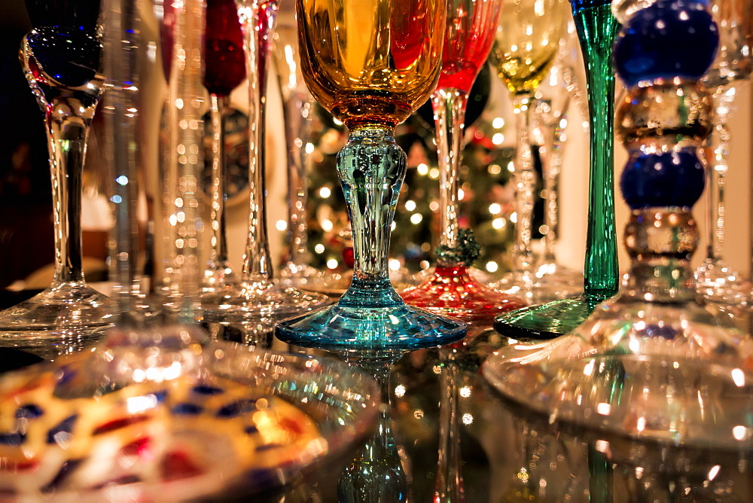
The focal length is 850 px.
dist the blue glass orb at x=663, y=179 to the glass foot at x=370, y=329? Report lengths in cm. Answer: That's roughly 13.5 cm.
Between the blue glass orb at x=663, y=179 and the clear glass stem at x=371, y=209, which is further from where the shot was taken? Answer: The clear glass stem, I'd say.
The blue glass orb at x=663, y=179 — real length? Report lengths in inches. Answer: 1.0 in or so.
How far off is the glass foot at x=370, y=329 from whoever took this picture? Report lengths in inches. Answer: Roughly 13.2 in from the viewpoint.
